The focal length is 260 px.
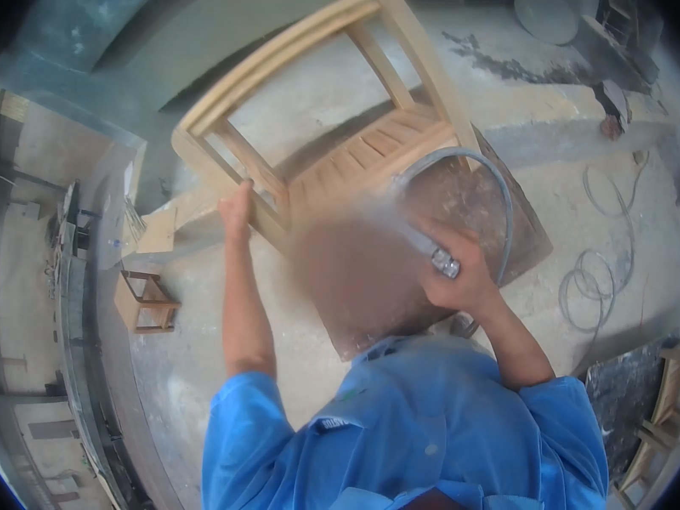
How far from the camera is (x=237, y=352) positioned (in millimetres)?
331

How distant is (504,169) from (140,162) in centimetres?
279.3

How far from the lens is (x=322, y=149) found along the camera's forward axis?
88.4 centimetres

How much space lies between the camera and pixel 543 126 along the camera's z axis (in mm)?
810

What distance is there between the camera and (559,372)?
3.134 ft

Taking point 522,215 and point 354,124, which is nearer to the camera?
point 522,215

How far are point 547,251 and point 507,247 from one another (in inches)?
17.42

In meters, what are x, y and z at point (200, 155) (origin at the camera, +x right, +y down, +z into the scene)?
(-0.250, -0.178, 0.397)

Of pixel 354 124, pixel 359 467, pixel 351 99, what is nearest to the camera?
pixel 359 467

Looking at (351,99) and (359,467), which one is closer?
(359,467)

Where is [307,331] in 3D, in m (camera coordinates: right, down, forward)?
(-0.190, 0.443, 1.470)

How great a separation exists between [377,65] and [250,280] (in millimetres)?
645

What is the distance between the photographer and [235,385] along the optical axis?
11.21 inches

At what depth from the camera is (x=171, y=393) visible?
2.075 metres

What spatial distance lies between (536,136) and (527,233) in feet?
2.396

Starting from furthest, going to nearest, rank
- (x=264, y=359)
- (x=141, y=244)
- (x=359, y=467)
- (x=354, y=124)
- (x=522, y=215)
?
(x=141, y=244), (x=354, y=124), (x=522, y=215), (x=264, y=359), (x=359, y=467)

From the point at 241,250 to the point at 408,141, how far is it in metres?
0.414

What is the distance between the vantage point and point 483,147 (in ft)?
2.263

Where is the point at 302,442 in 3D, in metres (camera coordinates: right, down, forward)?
(-0.041, 0.205, 0.230)

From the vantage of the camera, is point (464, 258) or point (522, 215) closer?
point (464, 258)

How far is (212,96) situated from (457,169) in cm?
68.2

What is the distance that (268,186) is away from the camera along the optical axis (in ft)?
2.394

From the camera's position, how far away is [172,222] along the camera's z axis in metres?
1.364
